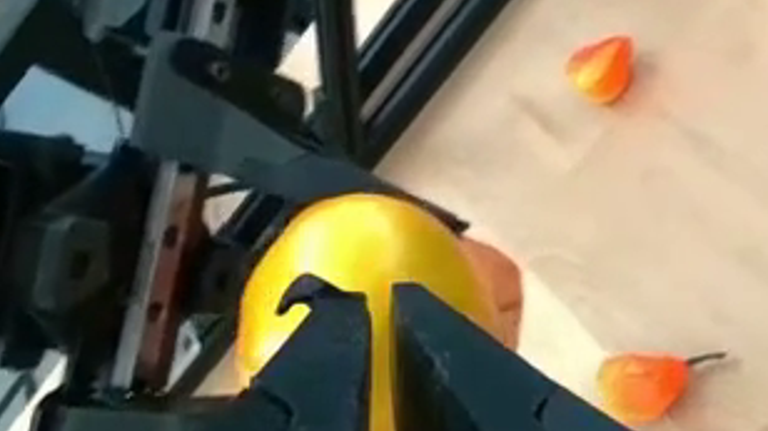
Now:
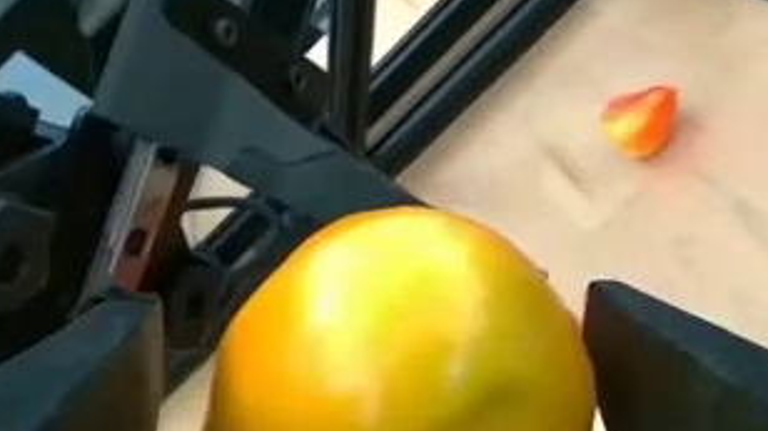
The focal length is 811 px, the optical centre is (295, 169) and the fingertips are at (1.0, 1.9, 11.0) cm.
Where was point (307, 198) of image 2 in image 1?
[296, 189]
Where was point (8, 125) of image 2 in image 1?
[63, 161]
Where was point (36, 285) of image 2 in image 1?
[101, 277]
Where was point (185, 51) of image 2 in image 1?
[190, 91]
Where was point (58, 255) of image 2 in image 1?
[115, 253]
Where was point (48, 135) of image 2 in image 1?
[93, 162]
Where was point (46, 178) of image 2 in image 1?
[97, 196]
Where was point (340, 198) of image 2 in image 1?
[320, 186]
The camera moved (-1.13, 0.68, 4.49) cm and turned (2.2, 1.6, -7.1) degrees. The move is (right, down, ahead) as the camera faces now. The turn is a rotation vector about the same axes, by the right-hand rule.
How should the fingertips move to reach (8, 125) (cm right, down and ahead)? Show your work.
In image 1: (63, 161)
Lens distortion: small
Without the rotation = (63, 161) rotated by (-2.2, -1.6, 7.1) degrees = (39, 162)
Disparity in y = 162 - 125 = 37 px
Pixels from centre = 162 - 169 = -7 px
Depth = (focal length * move down - pixels from centre * move ahead) / disparity = (811 * 0.68 - (-7) * 4.49) / 37 = (551.48 - (-31.43)) / 37 = 582.91 / 37 = 15.8 cm
Right of the camera = (x - centre x) * depth / focal length = (8 - 295) * 15.8 / 811 = -5.6 cm
Down from the camera = (y - centre y) * depth / focal length = (125 - 169) * 15.8 / 811 = -0.9 cm
Offset = (right, down, depth) - fingertips = (-5.6, -0.9, 15.8) - (1.0, 1.9, 11.0) = (-6.6, -2.8, 4.8) cm
Would the fingertips close on that exact spot? no
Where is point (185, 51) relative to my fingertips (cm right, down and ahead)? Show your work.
In image 1: (190, 91)
Lens distortion: small
Without the rotation = (190, 91) rotated by (-2.2, -1.6, 7.1) degrees = (176, 108)
Disparity in y = 108 - 51 = 57 px
Pixels from centre = 108 - 169 = -61 px
Depth = (focal length * move down - pixels from centre * move ahead) / disparity = (811 * 0.68 - (-61) * 4.49) / 57 = (551.48 - (-273.89)) / 57 = 825.37 / 57 = 14.5 cm
Right of the camera = (x - centre x) * depth / focal length = (185 - 295) * 14.5 / 811 = -2.0 cm
Down from the camera = (y - centre y) * depth / focal length = (51 - 169) * 14.5 / 811 = -2.1 cm
Offset = (right, down, depth) - fingertips = (-2.0, -2.1, 14.5) - (1.0, 1.9, 11.0) = (-3.0, -4.0, 3.5) cm
Would the fingertips close on that exact spot? no
